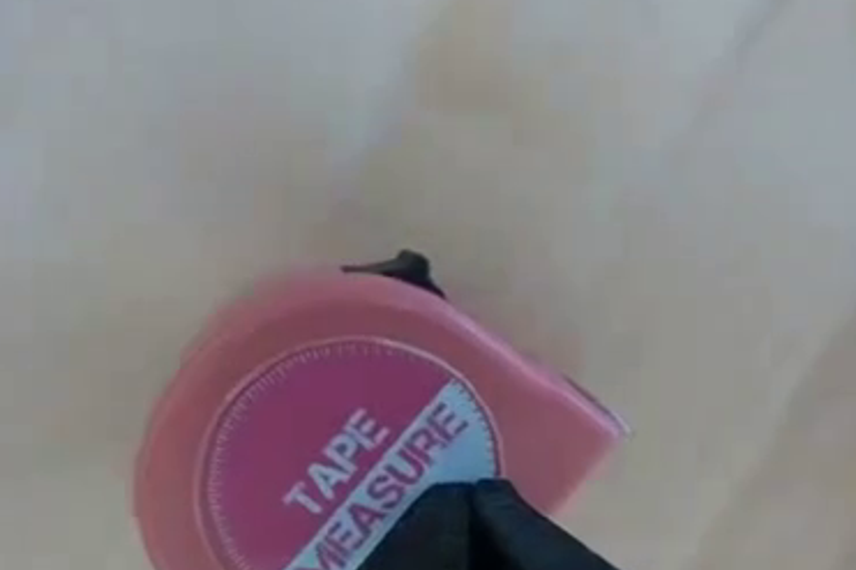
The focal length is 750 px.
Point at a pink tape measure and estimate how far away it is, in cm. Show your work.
Position in the image: (317, 435)
Edge pixels: (139, 525), (508, 349)
Span in the image = √((508 − 139)² + (525 − 349)²) = 409 px
True span ≈ 5.7 cm
Distance from the camera = focal length × true span / span in the image = 750 × 5.7 / 409 = 10.5 cm
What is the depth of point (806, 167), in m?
0.120
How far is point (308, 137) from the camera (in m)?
0.108
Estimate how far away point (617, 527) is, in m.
0.133
